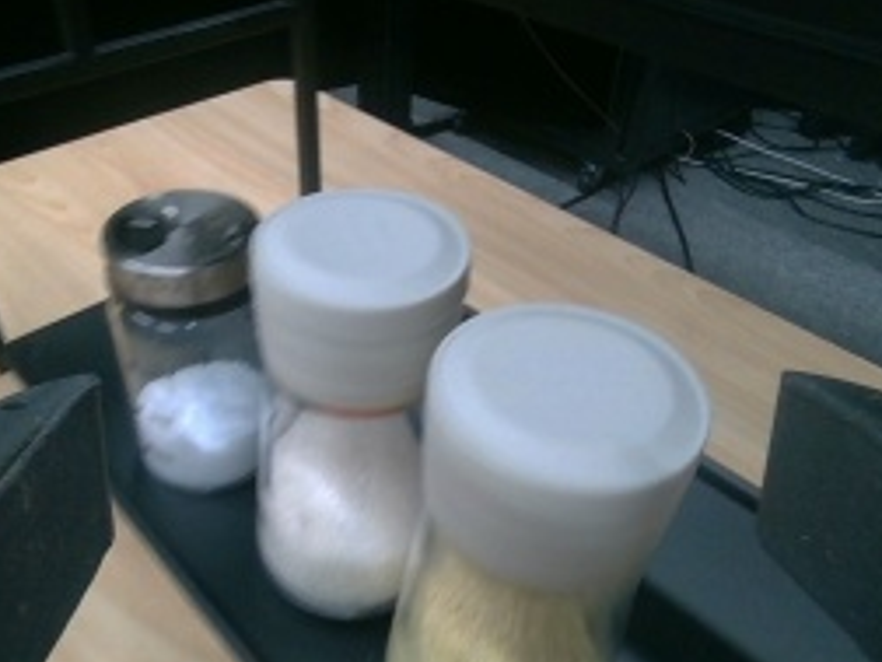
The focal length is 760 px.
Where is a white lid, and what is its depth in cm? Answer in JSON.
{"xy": [358, 264], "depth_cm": 15.9}
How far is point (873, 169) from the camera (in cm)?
167.6
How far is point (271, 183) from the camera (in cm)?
47.3
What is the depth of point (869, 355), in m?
1.22
